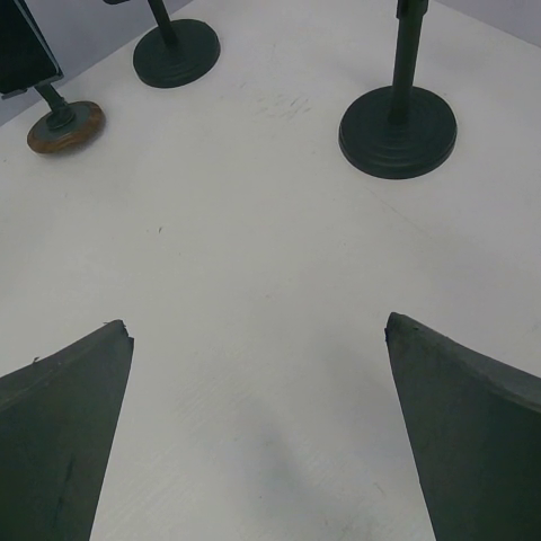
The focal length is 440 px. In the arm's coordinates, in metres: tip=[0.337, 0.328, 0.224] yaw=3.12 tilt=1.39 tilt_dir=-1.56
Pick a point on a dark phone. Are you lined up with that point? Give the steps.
Dark phone: at (15, 59)
Where the gripper would land if it went straight down: (307, 433)
Error right in the image ≈ -0.262 m
Error up in the image ≈ 0.337 m
Image right, in the arm's axes = (cos(yaw), sin(yaw)) = (cos(3.12), sin(3.12)) = (-1.000, 0.022)
Image up, in the arm's axes = (-sin(yaw), cos(yaw)) = (-0.022, -1.000)
Move = error right * image right + error up * image up = -0.262 * (-1.000, 0.022) + 0.337 * (-0.022, -1.000) = (0.255, -0.343) m
Goal = tip + move = (0.337, 0.328) + (0.255, -0.343) = (0.592, -0.015) m
Distance to move = sqrt(0.255^2 + (-0.343)^2) = 0.427 m
Lined up (within 0.02 m)? 0.427 >= 0.02, so no
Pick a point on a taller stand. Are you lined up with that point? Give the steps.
Taller stand: at (398, 132)
Where the gripper would land if it went straight down: (307, 433)
Error right in the image ≈ 0.102 m
Error up in the image ≈ 0.268 m
Image right, in the arm's axes = (cos(yaw), sin(yaw)) = (cos(3.12), sin(3.12)) = (-1.000, 0.022)
Image up, in the arm's axes = (-sin(yaw), cos(yaw)) = (-0.022, -1.000)
Move = error right * image right + error up * image up = 0.102 * (-1.000, 0.022) + 0.268 * (-0.022, -1.000) = (-0.108, -0.266) m
Goal = tip + move = (0.337, 0.328) + (-0.108, -0.266) = (0.229, 0.062) m
Distance to move = sqrt((-0.108)^2 + (-0.266)^2) = 0.287 m
Lined up (within 0.02 m)? 0.287 >= 0.02, so no
